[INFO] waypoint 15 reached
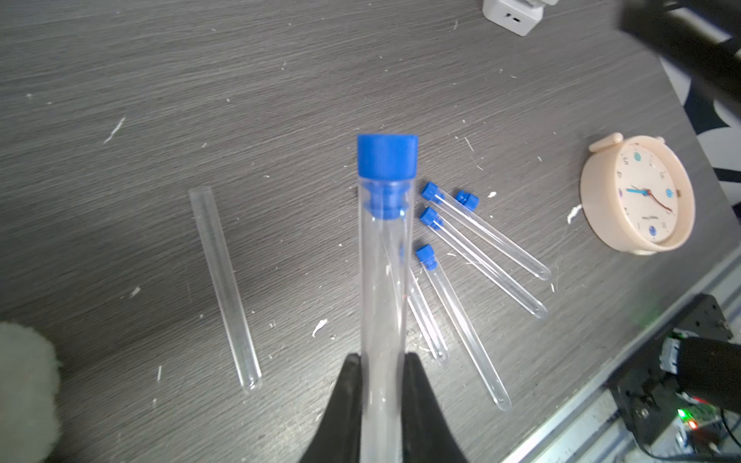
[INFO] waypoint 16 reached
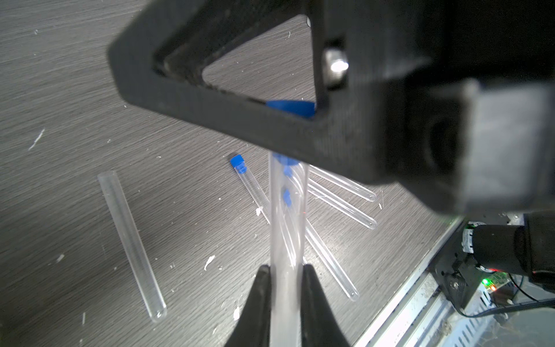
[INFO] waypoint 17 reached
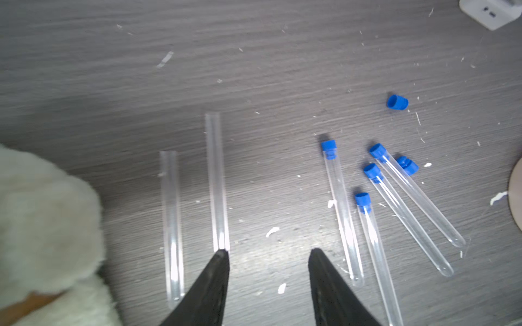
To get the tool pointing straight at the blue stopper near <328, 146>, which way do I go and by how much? You'd go 71 millimeters to the right and 8 millimeters up.
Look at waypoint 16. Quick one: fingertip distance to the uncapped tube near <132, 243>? The uncapped tube near <132, 243> is 184 millimeters away.
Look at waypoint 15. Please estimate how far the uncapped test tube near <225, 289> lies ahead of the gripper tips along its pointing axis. 94 millimeters or so.
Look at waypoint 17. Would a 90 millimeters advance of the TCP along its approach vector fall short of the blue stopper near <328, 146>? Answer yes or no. Yes.
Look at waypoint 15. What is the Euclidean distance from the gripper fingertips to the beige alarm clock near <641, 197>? approx 367 millimeters
